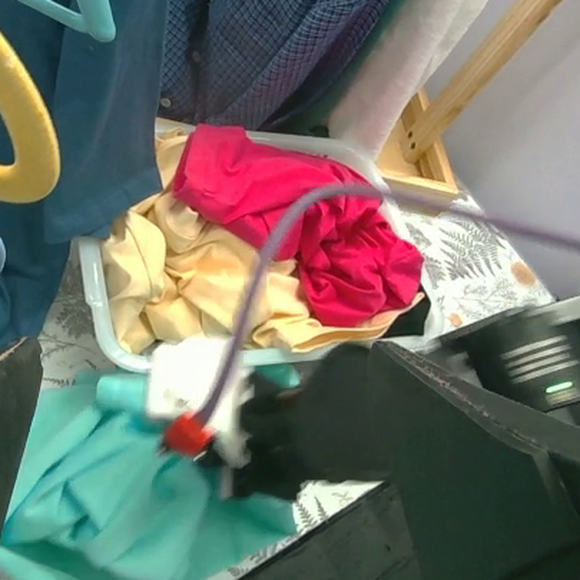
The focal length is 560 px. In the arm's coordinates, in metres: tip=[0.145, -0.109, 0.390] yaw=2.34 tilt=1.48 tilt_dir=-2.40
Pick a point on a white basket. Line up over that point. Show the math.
White basket: pixel (95, 264)
Where the gripper would land: (64, 540)
Error right in the picture ≈ -0.010 m, ignoring height (the point only appears right of the landing spot because of the viewpoint)
Error up in the picture ≈ 0.206 m
Picture right, in the arm's axes = (cos(yaw), sin(yaw)) = (cos(2.34), sin(2.34)) = (-0.696, 0.718)
Picture up, in the arm's axes = (-sin(yaw), cos(yaw)) = (-0.718, -0.696)
Move = error right · picture right + error up · picture up = -0.010 · (-0.696, 0.718) + 0.206 · (-0.718, -0.696) = (-0.141, -0.151) m
Goal = tip + move = (0.145, -0.109) + (-0.141, -0.151) = (0.004, -0.260) m
Length of the move = √((-0.141)² + (-0.151)²) = 0.207 m
Lined up before moving (within 0.02 m)? 0.207 ≥ 0.02, so no
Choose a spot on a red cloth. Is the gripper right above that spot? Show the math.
Red cloth: pixel (358, 271)
Where the gripper would land: (64, 540)
Error right in the picture ≈ 0.222 m
Error up in the picture ≈ 0.231 m
Picture right, in the arm's axes = (cos(yaw), sin(yaw)) = (cos(2.34), sin(2.34)) = (-0.696, 0.718)
Picture up, in the arm's axes = (-sin(yaw), cos(yaw)) = (-0.718, -0.696)
Move = error right · picture right + error up · picture up = 0.222 · (-0.696, 0.718) + 0.231 · (-0.718, -0.696) = (-0.320, -0.001) m
Goal = tip + move = (0.145, -0.109) + (-0.320, -0.001) = (-0.175, -0.110) m
Length of the move = √((-0.320)² + (-0.001)²) = 0.320 m
Lined up (within 0.02 m)? 0.320 ≥ 0.02, so no
